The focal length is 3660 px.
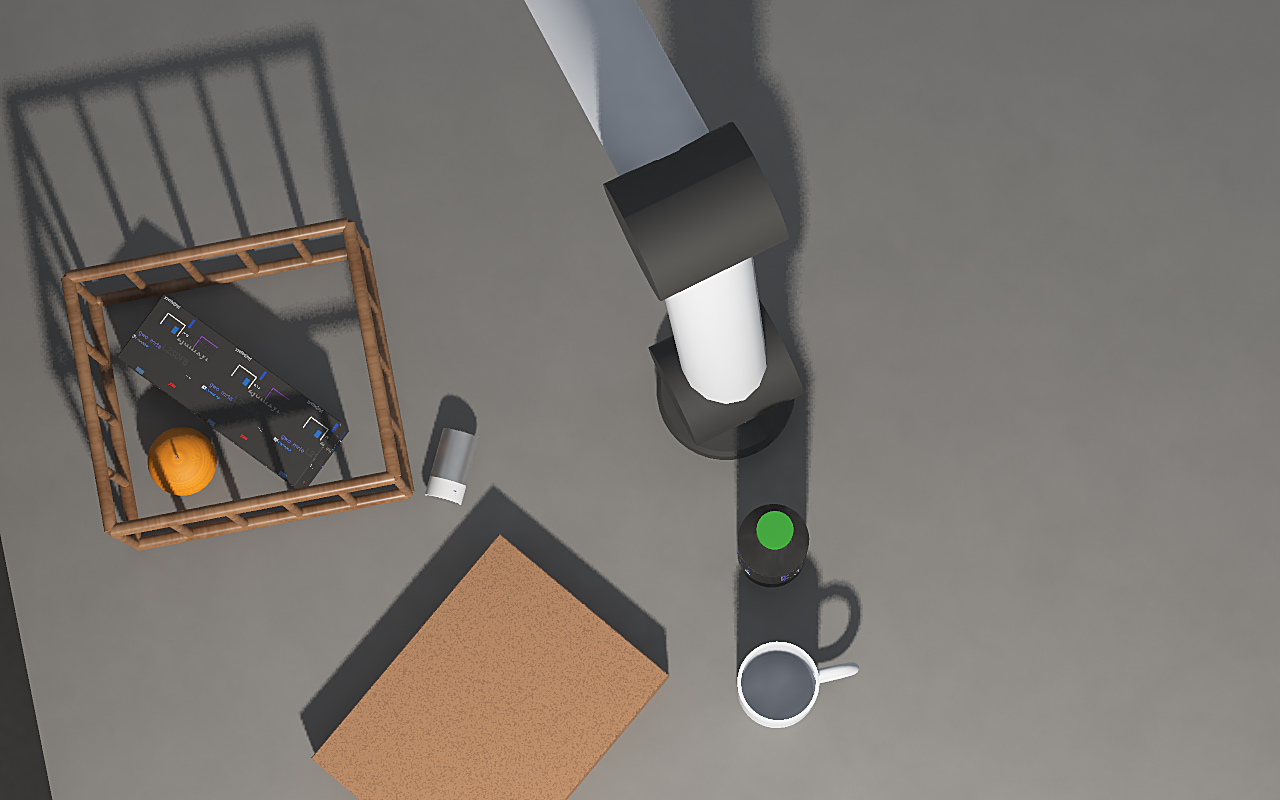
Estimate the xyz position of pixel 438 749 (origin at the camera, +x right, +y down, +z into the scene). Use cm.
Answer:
(-17.3, 30.0, 314.6)

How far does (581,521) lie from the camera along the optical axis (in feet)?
10.550

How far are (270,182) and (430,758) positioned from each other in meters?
0.536

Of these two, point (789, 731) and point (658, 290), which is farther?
point (789, 731)

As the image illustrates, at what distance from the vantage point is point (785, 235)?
8.430 feet

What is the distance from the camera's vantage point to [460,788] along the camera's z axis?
3141mm

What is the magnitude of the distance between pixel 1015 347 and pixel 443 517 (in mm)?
525

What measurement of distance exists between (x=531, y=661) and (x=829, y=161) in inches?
20.42

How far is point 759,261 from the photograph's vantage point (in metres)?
3.241

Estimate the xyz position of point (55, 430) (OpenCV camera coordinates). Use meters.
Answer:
(-0.517, 0.027, 3.237)

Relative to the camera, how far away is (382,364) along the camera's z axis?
10.397 ft

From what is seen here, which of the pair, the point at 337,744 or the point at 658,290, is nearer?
the point at 658,290

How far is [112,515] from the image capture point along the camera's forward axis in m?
3.080

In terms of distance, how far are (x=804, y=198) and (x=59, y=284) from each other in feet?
2.185

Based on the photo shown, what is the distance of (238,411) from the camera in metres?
3.169

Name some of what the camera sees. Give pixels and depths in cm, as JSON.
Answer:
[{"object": "mug", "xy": [783, 683], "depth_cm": 319.0}]

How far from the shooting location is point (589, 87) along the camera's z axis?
8.577 feet

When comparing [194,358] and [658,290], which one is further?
[194,358]
